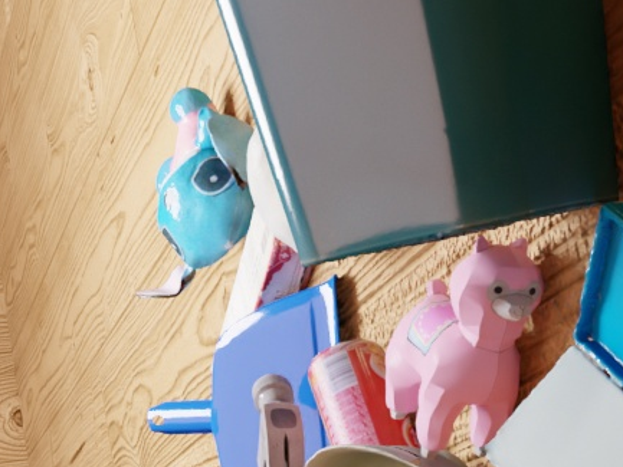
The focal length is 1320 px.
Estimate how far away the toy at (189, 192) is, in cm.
135.8
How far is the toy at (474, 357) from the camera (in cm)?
88.2
